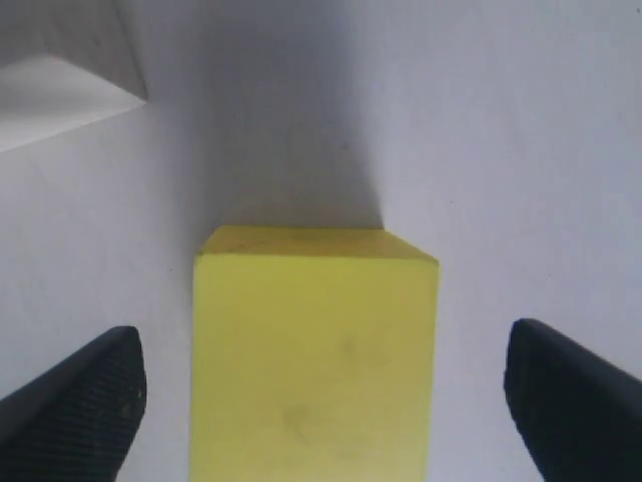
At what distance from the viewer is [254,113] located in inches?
6.77

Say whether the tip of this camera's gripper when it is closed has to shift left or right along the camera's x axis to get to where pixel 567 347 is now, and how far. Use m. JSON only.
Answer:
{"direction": "right", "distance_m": 0.048}

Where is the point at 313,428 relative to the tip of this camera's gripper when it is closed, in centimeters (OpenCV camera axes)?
(-0.3, 1.7, 0.0)

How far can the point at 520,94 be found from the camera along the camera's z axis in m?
0.181

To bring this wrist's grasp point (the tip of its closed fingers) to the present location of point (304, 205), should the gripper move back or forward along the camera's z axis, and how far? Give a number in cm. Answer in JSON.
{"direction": "forward", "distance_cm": 5.7}

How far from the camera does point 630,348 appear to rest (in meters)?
0.195

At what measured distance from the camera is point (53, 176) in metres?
0.168

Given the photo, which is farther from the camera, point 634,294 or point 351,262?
point 634,294

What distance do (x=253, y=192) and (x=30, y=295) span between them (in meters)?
0.083

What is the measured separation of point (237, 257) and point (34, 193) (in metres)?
0.094

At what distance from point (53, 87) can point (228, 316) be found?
0.217 feet

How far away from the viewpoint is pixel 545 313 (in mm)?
190

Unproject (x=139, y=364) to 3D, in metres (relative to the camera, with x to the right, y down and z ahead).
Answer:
(-0.042, 0.034, 0.118)

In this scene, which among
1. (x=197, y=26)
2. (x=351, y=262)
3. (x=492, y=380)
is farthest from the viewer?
(x=492, y=380)

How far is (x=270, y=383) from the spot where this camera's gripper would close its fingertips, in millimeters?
14

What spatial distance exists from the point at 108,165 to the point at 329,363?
0.340ft

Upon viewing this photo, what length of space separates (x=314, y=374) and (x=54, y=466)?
0.185 feet

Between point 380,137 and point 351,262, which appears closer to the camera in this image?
point 351,262

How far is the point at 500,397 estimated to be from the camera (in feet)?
0.627

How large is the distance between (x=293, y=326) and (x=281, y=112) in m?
0.084

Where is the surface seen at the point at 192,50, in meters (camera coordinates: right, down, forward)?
(-0.043, -0.057, 0.168)

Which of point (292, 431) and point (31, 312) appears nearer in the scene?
point (292, 431)

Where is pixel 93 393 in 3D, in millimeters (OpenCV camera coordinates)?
(-43, 33, 96)

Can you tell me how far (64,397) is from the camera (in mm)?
86

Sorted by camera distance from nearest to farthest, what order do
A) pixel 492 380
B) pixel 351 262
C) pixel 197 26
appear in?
pixel 351 262
pixel 197 26
pixel 492 380

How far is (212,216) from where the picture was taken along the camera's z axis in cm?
17.4

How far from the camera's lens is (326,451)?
121 mm
